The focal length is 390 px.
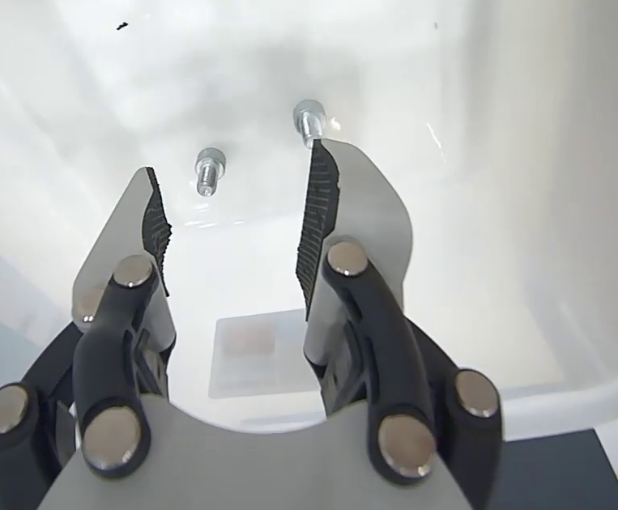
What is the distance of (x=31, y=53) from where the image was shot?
0.388 ft

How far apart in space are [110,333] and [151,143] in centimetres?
10.4

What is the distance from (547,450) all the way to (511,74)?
935 mm

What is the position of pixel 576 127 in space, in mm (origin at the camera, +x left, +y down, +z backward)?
(-104, -49, -152)

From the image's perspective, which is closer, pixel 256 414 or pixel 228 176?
pixel 256 414

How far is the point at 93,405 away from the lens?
0.210 feet

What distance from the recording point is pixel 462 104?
0.487 ft

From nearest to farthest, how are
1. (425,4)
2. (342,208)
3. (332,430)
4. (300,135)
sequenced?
1. (332,430)
2. (342,208)
3. (425,4)
4. (300,135)

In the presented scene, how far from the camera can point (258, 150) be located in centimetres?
16.0

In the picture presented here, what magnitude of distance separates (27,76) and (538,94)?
0.195 m

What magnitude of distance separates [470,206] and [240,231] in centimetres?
11.4

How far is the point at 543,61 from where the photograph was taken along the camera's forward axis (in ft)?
0.446

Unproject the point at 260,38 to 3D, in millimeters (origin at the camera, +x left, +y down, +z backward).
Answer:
(18, -74, -122)

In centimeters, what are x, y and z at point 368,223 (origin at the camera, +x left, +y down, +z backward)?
(-1.3, -0.7, -9.6)

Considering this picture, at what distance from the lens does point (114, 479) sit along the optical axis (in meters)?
0.057

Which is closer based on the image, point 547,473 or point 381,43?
point 381,43

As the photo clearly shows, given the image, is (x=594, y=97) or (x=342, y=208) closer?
(x=342, y=208)

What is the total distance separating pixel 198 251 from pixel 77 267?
0.242ft

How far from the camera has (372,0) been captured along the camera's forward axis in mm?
116

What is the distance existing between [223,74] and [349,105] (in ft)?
0.163

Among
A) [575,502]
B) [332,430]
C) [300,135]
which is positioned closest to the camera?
[332,430]

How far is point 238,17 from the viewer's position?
4.56 inches

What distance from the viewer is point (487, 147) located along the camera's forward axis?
0.165m
